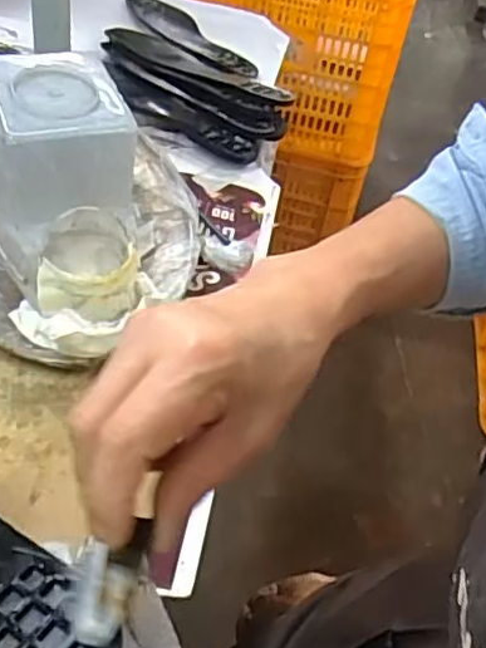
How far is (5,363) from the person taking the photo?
50.8 centimetres

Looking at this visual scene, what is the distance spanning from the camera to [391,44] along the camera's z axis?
4.351ft

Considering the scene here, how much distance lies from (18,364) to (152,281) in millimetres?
115

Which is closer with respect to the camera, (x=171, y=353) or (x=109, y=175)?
(x=171, y=353)

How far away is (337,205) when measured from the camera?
1.63 metres

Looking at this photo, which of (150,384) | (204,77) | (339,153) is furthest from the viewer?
(339,153)

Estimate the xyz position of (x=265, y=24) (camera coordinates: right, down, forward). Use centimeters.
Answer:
(3.4, -44.2, 103.4)

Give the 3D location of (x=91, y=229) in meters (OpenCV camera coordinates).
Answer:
(-0.118, -0.074, 0.556)

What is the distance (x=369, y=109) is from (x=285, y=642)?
1178 millimetres

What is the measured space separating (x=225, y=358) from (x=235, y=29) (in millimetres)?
886

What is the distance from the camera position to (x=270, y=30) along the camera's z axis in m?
1.02

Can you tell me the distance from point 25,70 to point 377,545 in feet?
3.75

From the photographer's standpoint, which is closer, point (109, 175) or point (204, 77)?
point (109, 175)

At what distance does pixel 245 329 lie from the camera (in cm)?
27.4

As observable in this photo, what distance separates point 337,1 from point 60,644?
4.029ft

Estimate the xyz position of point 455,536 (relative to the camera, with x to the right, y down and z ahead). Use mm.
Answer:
(396, 394, 1417)

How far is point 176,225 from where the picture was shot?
61.5 centimetres

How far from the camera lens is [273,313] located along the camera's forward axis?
29.7 cm

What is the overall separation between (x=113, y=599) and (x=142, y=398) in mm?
79

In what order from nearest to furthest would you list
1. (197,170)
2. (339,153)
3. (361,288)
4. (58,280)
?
(361,288), (58,280), (197,170), (339,153)

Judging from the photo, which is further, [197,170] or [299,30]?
[299,30]

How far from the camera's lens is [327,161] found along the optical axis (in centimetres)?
153.5

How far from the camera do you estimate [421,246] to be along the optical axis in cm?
36.9
